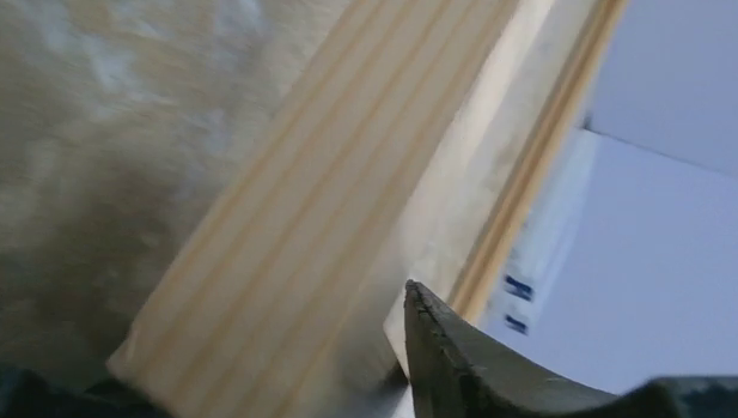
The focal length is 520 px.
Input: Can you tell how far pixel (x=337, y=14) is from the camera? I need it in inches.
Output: Approximately 5.2 inches
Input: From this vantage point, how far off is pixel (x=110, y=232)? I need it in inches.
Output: Approximately 3.7 inches
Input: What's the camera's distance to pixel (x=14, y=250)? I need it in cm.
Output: Approximately 7.9 centimeters
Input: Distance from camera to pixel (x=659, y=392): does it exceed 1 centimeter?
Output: Yes
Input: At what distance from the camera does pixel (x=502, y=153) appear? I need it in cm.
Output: Approximately 34.8 centimeters
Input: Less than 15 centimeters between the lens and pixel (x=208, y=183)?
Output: Yes
